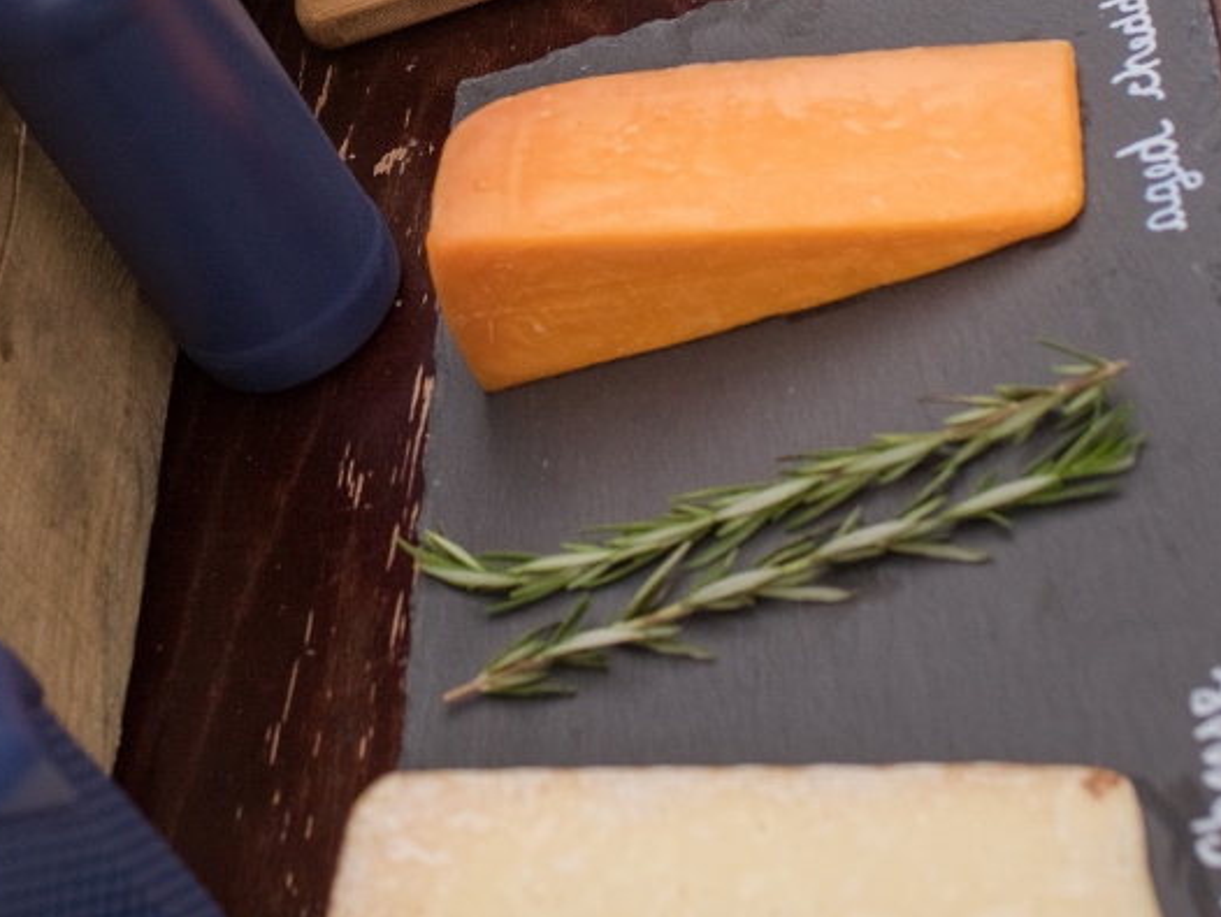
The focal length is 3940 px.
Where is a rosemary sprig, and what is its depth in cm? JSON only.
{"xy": [799, 528], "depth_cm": 85.1}
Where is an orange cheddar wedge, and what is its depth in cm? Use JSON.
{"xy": [737, 193], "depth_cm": 88.1}
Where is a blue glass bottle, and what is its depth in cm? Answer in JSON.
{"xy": [114, 38], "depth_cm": 88.6}
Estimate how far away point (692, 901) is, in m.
0.771
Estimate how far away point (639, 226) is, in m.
0.878
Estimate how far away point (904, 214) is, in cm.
87.5
